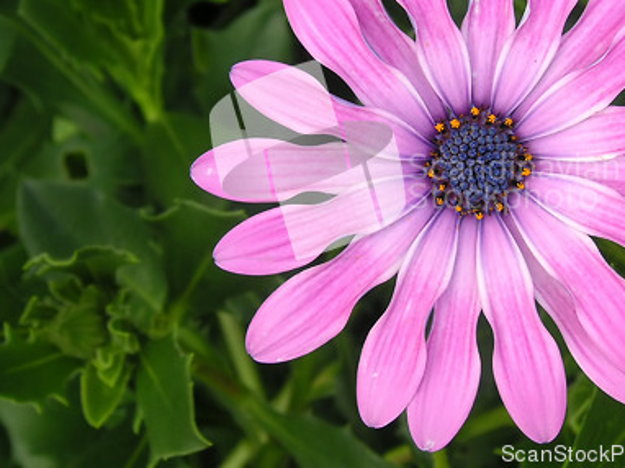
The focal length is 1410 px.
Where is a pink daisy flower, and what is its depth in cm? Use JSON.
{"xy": [481, 169], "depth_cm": 16.7}
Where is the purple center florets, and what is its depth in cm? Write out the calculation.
Location: (476, 162)
Edge pixels: (467, 213), (488, 110)
Size in the image = √((488 - 467)² + (213 - 110)²) = 105 px
Real size ≈ 1.3 cm
Distance from the camera = focal length · real size / size in the image = 1410 · 1.3 / 105 = 17.5 cm
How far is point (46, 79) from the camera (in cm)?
22.3
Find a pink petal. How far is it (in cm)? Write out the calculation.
Location: (450, 354)
Edge pixels: (432, 450), (473, 218)
Size in the image = √((473 - 432)² + (450 - 218)²) = 236 px
Real size ≈ 2.6 cm
Distance from the camera = focal length · real size / size in the image = 1410 · 2.6 / 236 = 15.5 cm
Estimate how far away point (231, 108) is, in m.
0.178
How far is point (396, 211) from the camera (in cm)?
16.4
